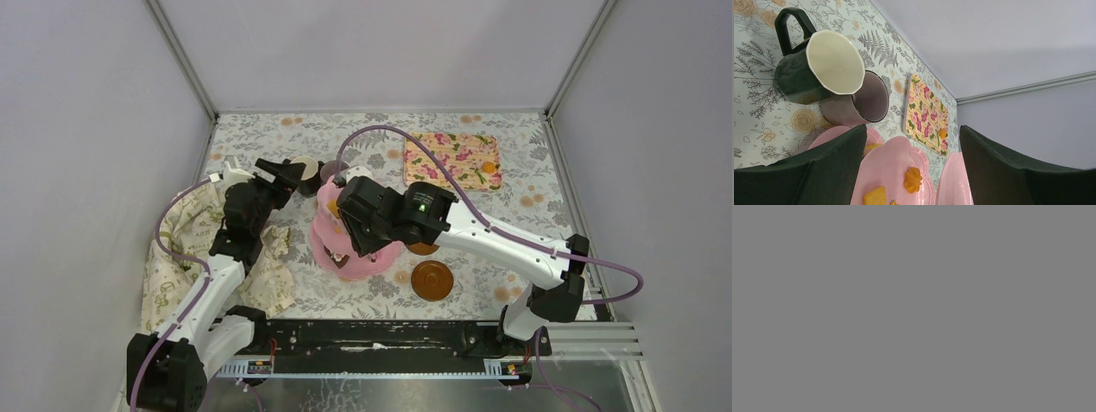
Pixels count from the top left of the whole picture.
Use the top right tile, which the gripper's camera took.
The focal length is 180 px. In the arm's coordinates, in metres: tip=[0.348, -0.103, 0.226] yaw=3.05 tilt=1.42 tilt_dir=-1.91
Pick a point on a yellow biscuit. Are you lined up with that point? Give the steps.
Yellow biscuit: pixel (875, 196)
Where the gripper would land, going straight down: (781, 150)
Offset right in the picture ≈ 0.079 m
Offset up in the picture ≈ -0.057 m
Picture right, in the arm's axes = (cos(yaw), sin(yaw)) = (cos(3.05), sin(3.05)) = (-0.996, 0.091)
Picture up, in the arm's axes = (-sin(yaw), cos(yaw)) = (-0.091, -0.996)
Move = offset right × picture right + offset up × picture up = 0.079 × (-0.996, 0.091) + (-0.057) × (-0.091, -0.996) = (-0.073, 0.064) m
New position = tip + move = (0.348, -0.103) + (-0.073, 0.064) = (0.275, -0.039) m
Distance to move = √((-0.073)² + 0.064²) = 0.097 m
Lined up (within 0.02 m)? 0.097 ≥ 0.02, so no
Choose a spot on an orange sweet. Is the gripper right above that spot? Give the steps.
Orange sweet: pixel (913, 179)
Where the gripper would land, going straight down: (781, 150)
Offset right in the picture ≈ 0.160 m
Offset up in the picture ≈ -0.036 m
Picture right, in the arm's axes = (cos(yaw), sin(yaw)) = (cos(3.05), sin(3.05)) = (-0.996, 0.091)
Picture up, in the arm's axes = (-sin(yaw), cos(yaw)) = (-0.091, -0.996)
Move = offset right × picture right + offset up × picture up = 0.160 × (-0.996, 0.091) + (-0.036) × (-0.091, -0.996) = (-0.156, 0.050) m
New position = tip + move = (0.348, -0.103) + (-0.156, 0.050) = (0.192, -0.053) m
Distance to move = √((-0.156)² + 0.050²) = 0.164 m
Lined up (within 0.02 m)? 0.164 ≥ 0.02, so no
